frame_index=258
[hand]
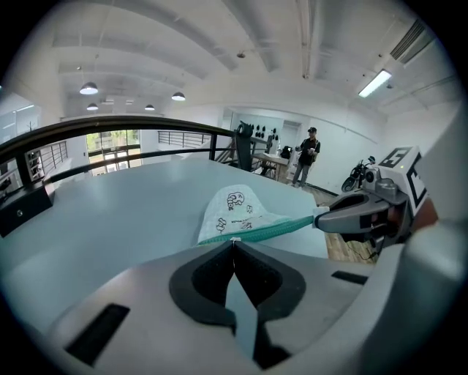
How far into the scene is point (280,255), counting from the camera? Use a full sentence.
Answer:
In this image, the depth of point (280,255) is roughly 0.2 ft.
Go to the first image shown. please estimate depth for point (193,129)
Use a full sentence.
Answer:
The camera depth at point (193,129) is 2.7 ft.
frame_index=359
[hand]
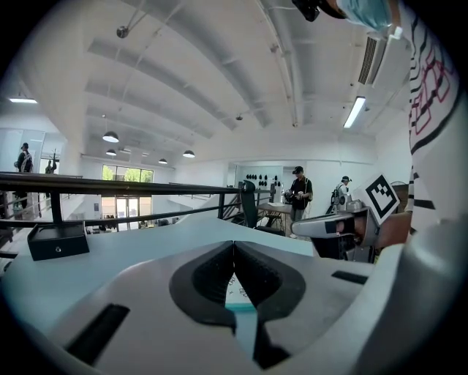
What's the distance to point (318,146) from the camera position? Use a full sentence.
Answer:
Point (318,146) sits 10.9 ft from the camera.
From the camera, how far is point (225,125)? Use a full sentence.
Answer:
The camera depth at point (225,125) is 14.8 ft.
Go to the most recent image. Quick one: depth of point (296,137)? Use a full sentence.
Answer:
Judging by eye, point (296,137) is 12.3 ft from the camera.
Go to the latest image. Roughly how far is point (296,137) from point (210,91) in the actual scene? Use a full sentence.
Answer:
The direct distance between point (296,137) and point (210,91) works out to 11.5 ft.
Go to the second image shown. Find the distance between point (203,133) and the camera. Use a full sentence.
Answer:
The distance between the lens and point (203,133) is 17.3 ft.
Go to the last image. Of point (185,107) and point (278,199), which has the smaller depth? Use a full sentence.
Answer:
Checking point (185,107) against point (278,199), the one with less depth is point (185,107).
